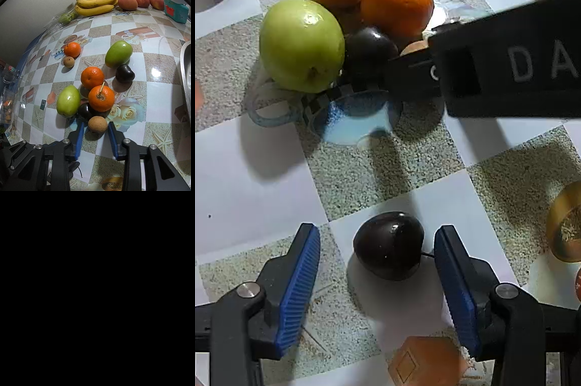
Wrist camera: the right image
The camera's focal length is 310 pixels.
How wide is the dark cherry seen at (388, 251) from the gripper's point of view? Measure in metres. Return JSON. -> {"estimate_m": 0.027}
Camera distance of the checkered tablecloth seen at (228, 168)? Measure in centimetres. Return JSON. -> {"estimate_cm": 13.3}
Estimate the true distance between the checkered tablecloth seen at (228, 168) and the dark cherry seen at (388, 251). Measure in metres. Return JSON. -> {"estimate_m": 0.082}
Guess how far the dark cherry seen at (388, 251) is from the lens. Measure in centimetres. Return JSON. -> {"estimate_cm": 11.1}
